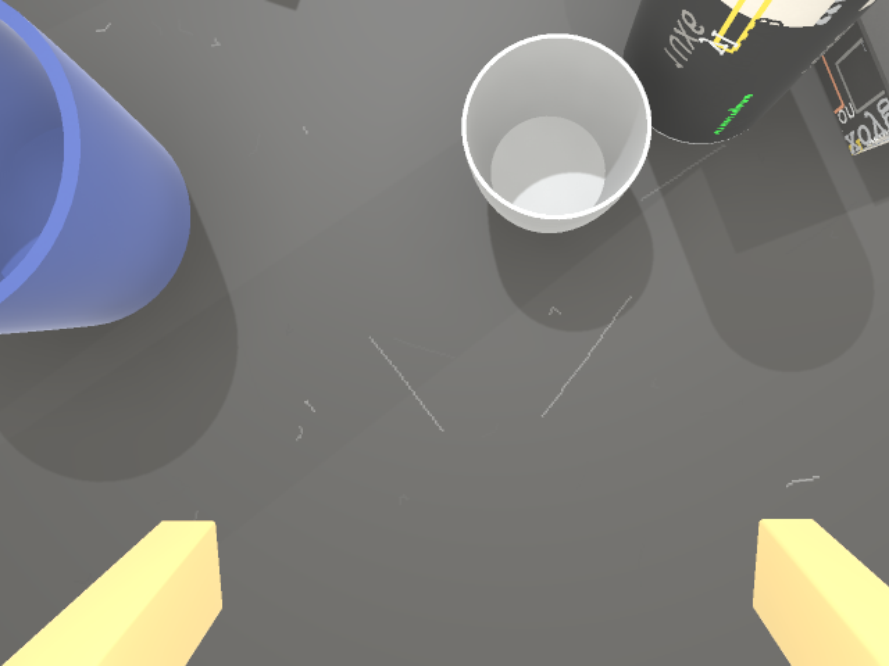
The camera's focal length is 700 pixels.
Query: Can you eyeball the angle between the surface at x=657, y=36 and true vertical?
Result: 0°
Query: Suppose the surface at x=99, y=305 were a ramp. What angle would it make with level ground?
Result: 83°
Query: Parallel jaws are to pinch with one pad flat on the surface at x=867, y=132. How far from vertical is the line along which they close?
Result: 90°
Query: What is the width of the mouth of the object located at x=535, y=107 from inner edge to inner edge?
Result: 50 mm
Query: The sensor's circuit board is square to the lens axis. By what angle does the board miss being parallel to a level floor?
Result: 6°
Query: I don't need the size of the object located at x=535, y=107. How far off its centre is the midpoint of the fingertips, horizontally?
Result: 97 mm
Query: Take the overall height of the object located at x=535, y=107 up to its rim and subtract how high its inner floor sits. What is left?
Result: 45 mm
